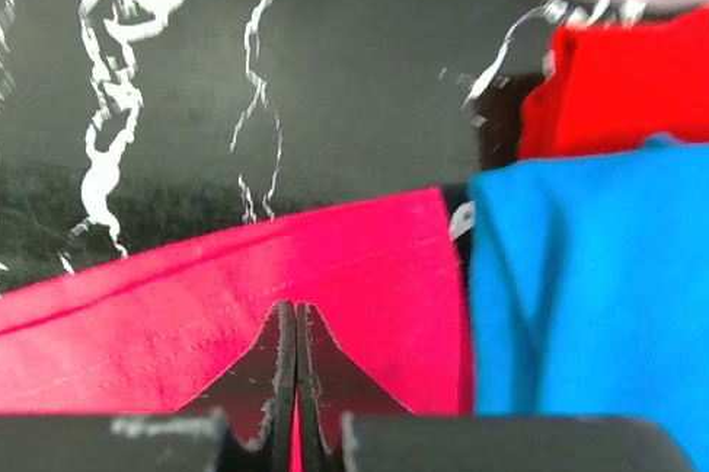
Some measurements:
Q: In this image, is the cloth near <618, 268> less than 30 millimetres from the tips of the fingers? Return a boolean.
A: False
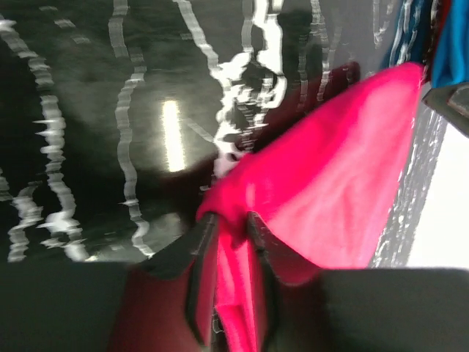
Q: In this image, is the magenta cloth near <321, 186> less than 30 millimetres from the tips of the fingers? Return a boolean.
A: False
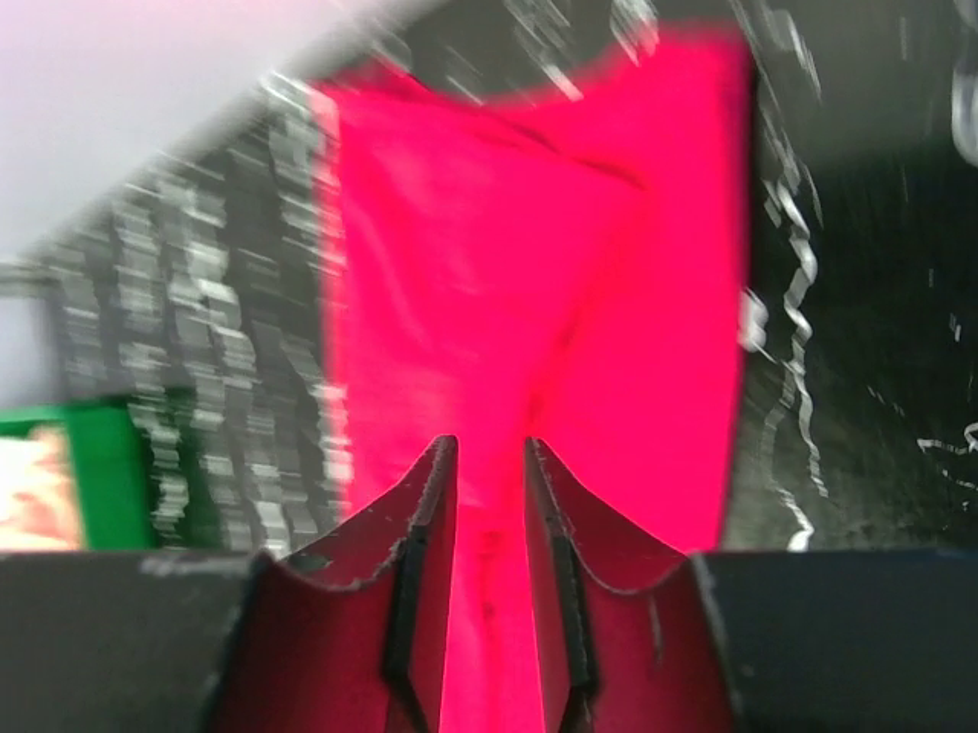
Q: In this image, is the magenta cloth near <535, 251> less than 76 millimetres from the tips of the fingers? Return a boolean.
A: False
